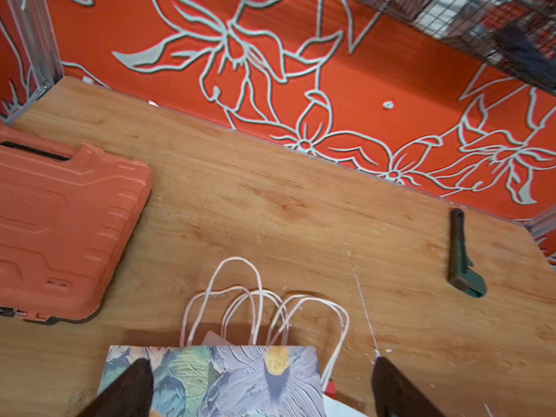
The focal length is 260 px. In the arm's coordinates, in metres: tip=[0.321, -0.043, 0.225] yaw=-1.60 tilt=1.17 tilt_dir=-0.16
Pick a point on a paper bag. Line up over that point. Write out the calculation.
Paper bag: at (218, 400)
Where the gripper would land: (198, 416)
Error right in the picture ≈ 0.017 m
Error up in the picture ≈ 0.012 m
Picture right, in the arm's axes = (cos(yaw), sin(yaw)) = (cos(-1.60), sin(-1.60)) = (-0.029, -1.000)
Picture up, in the arm's axes = (-sin(yaw), cos(yaw)) = (1.000, -0.029)
Move = error right × picture right + error up × picture up = 0.017 × (-0.029, -1.000) + 0.012 × (1.000, -0.029) = (0.012, -0.017) m
New position = tip + move = (0.321, -0.043) + (0.012, -0.017) = (0.333, -0.060) m
Length of the move = √(0.012² + (-0.017)²) = 0.021 m
Lined up before the move (within 0.02 m)? 0.021 ≥ 0.02, so no
